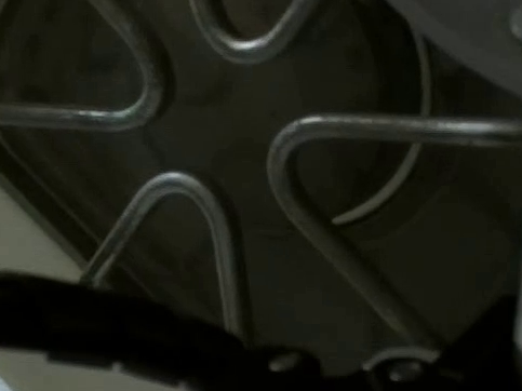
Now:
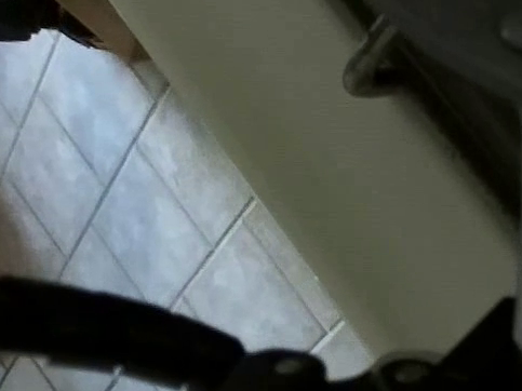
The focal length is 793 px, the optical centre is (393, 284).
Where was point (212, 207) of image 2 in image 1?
hidden
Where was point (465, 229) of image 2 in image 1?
out of view
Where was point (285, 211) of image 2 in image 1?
out of view
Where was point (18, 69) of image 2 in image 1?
out of view
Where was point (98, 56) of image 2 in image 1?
out of view
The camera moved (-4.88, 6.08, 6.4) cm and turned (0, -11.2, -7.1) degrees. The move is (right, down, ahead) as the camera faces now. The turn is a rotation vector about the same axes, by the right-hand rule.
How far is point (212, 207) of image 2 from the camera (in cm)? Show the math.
Match in image 1: hidden, so can't triangulate
Depth by eye ≈ 183.8 cm
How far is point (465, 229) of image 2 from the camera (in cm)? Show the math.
Match in image 1: out of view, so can't triangulate
Depth by eye ≈ 25.8 cm
